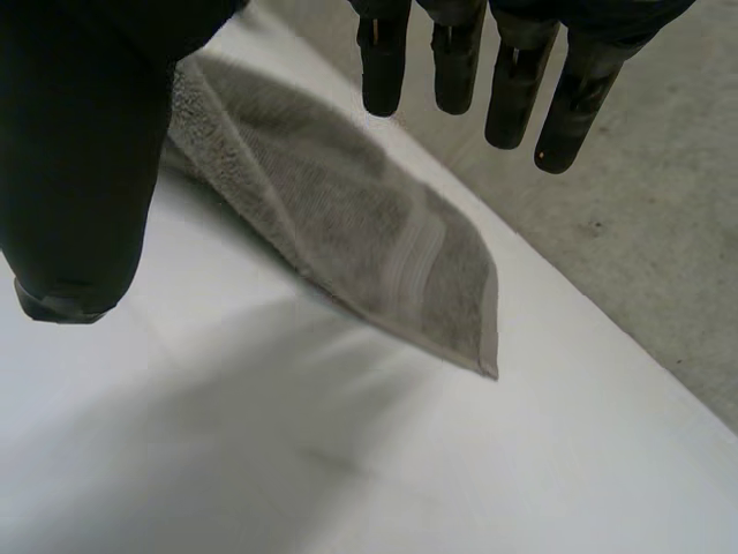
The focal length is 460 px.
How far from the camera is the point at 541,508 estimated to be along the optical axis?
0.833ft

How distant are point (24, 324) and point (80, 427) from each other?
4.8cm

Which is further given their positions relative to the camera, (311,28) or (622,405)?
(311,28)

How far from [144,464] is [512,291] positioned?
0.38 metres

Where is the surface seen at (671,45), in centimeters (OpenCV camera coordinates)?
(34.8, -25.8, 51.0)

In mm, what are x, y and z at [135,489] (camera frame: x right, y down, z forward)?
(-79, 74, 154)

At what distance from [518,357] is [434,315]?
0.09m

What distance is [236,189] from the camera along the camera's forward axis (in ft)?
0.95

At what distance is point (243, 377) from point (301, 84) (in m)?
0.48

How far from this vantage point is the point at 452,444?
252 millimetres

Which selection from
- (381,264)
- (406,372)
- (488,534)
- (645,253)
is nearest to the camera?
(488,534)

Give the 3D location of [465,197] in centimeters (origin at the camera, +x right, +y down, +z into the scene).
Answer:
(13.7, -10.3, 62.0)

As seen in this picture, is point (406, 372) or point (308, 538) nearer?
point (308, 538)

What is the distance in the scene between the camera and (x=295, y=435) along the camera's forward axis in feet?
0.67

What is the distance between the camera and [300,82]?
0.59 m

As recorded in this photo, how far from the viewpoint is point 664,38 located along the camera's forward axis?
0.51 metres

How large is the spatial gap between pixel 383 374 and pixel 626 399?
0.29m

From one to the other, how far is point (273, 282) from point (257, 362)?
0.203 feet

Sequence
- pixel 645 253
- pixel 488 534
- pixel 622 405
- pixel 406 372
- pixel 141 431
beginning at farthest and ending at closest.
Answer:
pixel 645 253 > pixel 622 405 > pixel 406 372 > pixel 488 534 > pixel 141 431

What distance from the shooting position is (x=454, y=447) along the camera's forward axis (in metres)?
0.25

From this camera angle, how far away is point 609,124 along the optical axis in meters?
0.56

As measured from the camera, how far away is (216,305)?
0.765ft

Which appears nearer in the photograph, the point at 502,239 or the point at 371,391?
the point at 371,391
